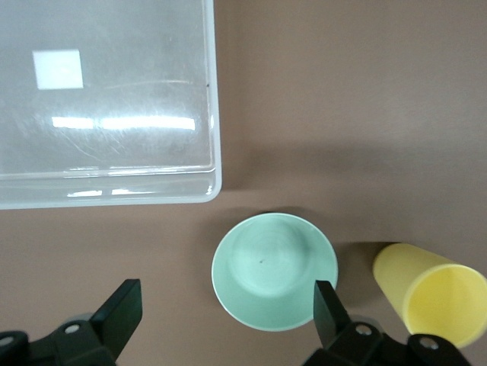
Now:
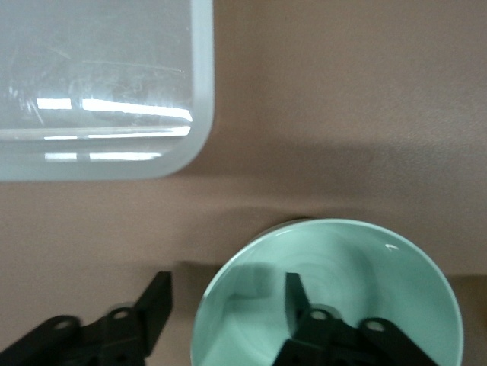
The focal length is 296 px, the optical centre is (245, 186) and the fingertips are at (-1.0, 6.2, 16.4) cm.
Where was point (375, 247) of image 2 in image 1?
[303, 226]
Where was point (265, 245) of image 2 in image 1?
[244, 226]
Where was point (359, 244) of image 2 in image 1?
[295, 224]
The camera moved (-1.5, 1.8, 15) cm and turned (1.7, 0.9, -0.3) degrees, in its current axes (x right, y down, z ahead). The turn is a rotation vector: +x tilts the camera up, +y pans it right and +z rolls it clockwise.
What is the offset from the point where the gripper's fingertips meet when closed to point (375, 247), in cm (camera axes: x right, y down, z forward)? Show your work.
In image 1: (303, 226)
Lens distortion: small
Without the rotation = (303, 226) rotated by (-1.7, -0.9, 0.3) degrees = (298, 235)
Parallax in x = 298 - 375 = -77 px
Pixels from centre = 298 - 245 = 53 px
Depth = (focal length * move right - pixels from centre * move ahead) / parallax = (296 * (-1.5) - 53 * 15) / (-77) = (-444 - 795) / (-77) = -1239 / (-77) = 16.1 cm
Right of the camera = (x - centre x) * depth / focal length = (375 - 245) * 16.1 / 296 = 7.1 cm
Down from the camera = (y - centre y) * depth / focal length = (247 - 186) * 16.1 / 296 = 3.3 cm
Offset = (right, down, depth) - fingertips = (7.1, 3.3, 16.1) - (-1.0, 6.2, 16.4) = (8.1, -2.9, -0.3) cm
Between the fingers? no
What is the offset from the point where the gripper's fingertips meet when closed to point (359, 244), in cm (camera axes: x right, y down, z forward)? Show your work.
In image 1: (295, 224)
Lens distortion: small
Without the rotation = (295, 224) rotated by (-1.7, -0.9, 0.3) degrees = (290, 233)
Parallax in x = 290 - 359 = -69 px
Pixels from centre = 290 - 245 = 45 px
Depth = (focal length * move right - pixels from centre * move ahead) / parallax = (296 * (-1.5) - 45 * 15) / (-69) = (-444 - 675) / (-69) = -1119 / (-69) = 16.2 cm
Right of the camera = (x - centre x) * depth / focal length = (359 - 245) * 16.2 / 296 = 6.2 cm
Down from the camera = (y - centre y) * depth / focal length = (244 - 186) * 16.2 / 296 = 3.2 cm
Offset = (right, down, depth) - fingertips = (6.2, 3.2, 16.2) - (-1.0, 6.2, 16.4) = (7.2, -3.0, -0.2) cm
Between the fingers? no
